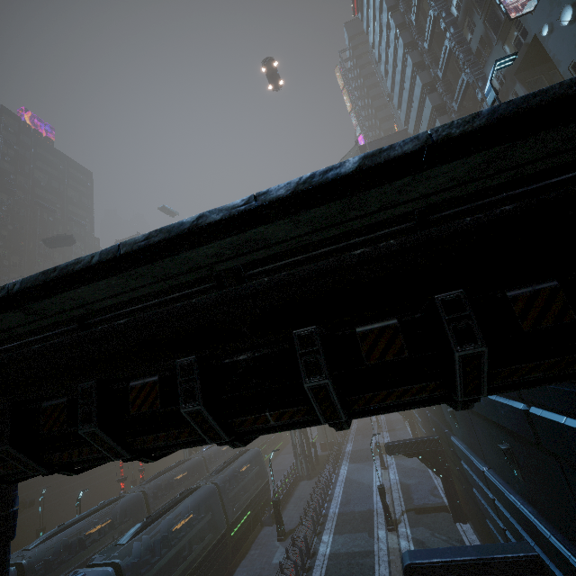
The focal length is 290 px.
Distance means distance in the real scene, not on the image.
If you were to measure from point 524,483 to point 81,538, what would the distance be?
23.3 metres

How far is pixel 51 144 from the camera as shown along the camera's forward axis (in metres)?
57.9

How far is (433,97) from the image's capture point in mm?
29172

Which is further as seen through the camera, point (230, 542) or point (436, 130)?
point (230, 542)

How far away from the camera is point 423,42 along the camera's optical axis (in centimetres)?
2973

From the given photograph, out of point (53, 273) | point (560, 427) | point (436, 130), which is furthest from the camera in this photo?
point (560, 427)

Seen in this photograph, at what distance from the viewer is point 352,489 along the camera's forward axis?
25875mm

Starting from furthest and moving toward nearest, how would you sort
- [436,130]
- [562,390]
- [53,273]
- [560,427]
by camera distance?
1. [560,427]
2. [562,390]
3. [53,273]
4. [436,130]

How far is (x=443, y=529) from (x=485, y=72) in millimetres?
34405

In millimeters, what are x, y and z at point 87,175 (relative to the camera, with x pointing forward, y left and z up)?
(63250, 43979, 24608)

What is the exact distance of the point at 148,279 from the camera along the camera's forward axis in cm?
322

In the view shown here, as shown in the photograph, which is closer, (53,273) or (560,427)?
(53,273)

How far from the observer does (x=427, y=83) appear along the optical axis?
2984 centimetres

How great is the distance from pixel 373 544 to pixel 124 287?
2238cm

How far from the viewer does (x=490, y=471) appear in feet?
35.0

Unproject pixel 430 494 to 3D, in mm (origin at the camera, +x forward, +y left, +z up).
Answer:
(22031, -10912, -15801)

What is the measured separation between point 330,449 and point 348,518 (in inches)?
558

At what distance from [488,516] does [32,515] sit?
40366 millimetres

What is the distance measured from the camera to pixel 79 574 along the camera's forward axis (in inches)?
447

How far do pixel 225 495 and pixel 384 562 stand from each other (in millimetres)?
11754

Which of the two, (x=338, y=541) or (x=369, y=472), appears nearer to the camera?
(x=338, y=541)

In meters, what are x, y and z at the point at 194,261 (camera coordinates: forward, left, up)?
(3.03, 0.98, 0.28)

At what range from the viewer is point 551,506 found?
6.77 metres
